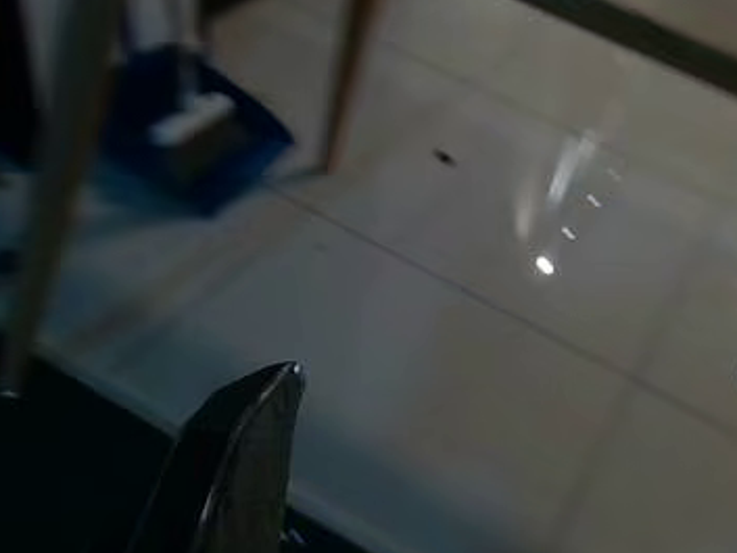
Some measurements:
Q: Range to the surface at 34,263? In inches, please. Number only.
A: 34.6
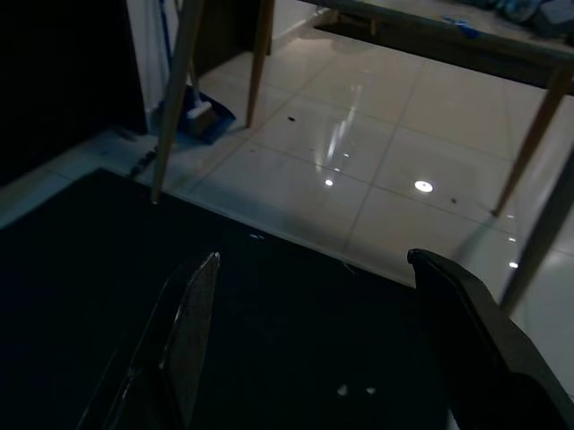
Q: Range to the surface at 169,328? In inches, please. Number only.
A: 2.9
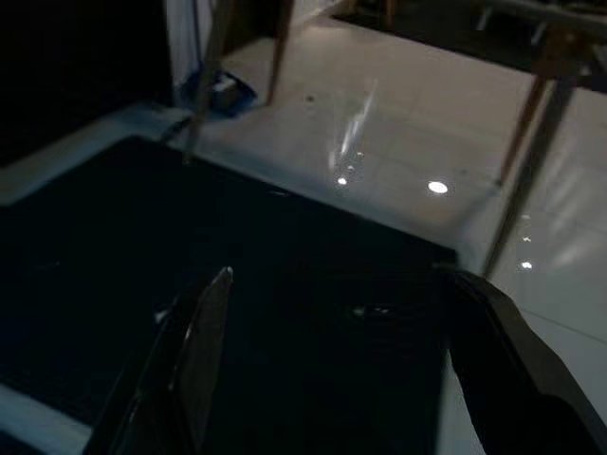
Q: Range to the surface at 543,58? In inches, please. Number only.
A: 44.2
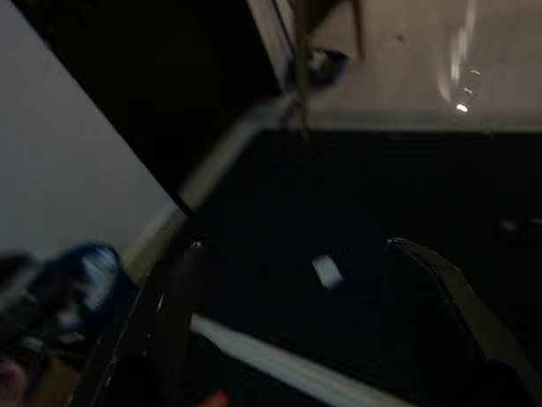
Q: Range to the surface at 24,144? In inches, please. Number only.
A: 37.0
